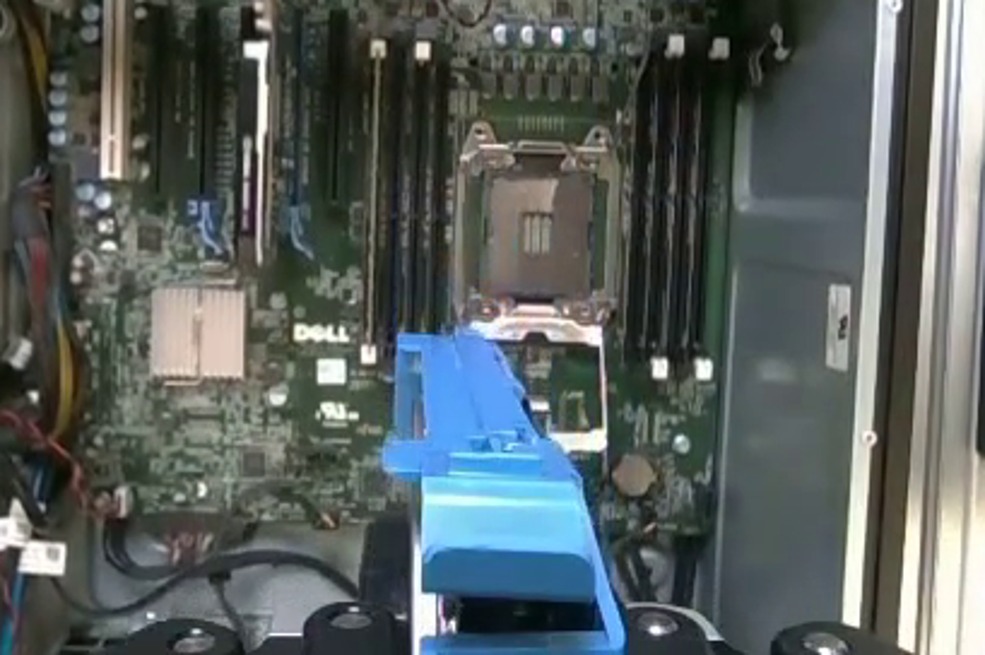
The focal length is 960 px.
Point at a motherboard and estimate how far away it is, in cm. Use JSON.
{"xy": [340, 136], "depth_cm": 44.8}
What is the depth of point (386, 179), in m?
0.449
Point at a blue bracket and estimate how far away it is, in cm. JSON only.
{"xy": [506, 530], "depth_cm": 11.4}
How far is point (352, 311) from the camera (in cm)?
45.6
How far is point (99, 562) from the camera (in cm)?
47.4
